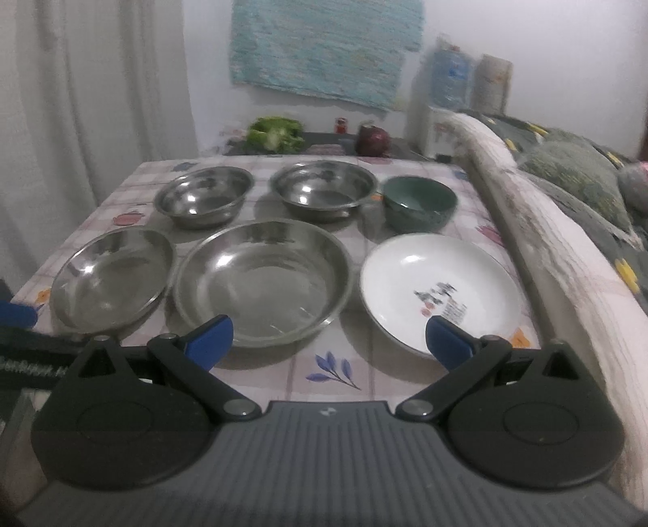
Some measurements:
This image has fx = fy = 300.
Question: distance camera the rolled blanket at (547, 260)
Round it.
Answer: 33 centimeters.

Question: How much is the distance from the green bowl at (419, 201) to the rolled blanket at (547, 260)? Round it.
Answer: 21 centimeters.

Question: distance from camera to the green bowl at (419, 201)? Round it.
Answer: 45 centimeters.

Question: From where this photo was taken, how far away is point (577, 319)? Round it.
Answer: 24 centimeters.

